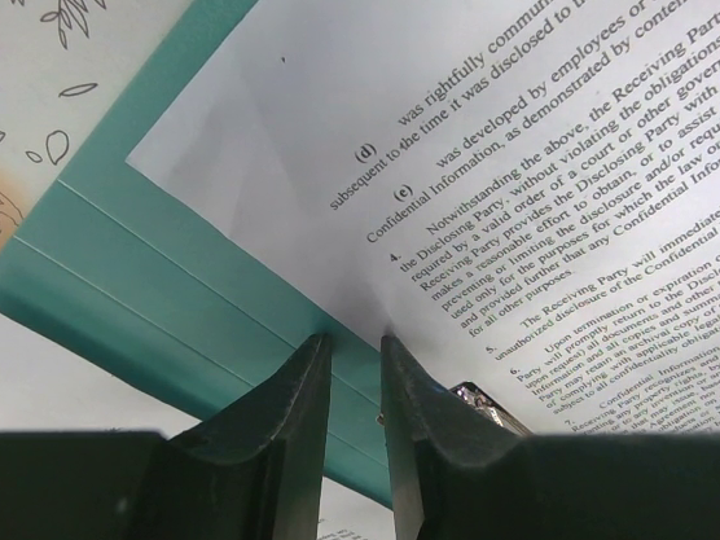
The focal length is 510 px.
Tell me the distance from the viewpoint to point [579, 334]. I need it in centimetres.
Measured from the camera, point [579, 334] is 14.6 centimetres away.
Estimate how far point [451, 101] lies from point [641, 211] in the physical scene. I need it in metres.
The distance from point [641, 211] to point [451, 101] is 0.056 metres.
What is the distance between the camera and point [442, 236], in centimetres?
The depth of point [442, 236] is 12.6 centimetres.
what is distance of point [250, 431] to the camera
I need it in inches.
Point [250, 431] appears at a camera distance of 3.0 inches.
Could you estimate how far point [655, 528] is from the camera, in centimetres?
Looking through the camera, point [655, 528] is about 2.9 centimetres away.
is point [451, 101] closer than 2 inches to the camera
no
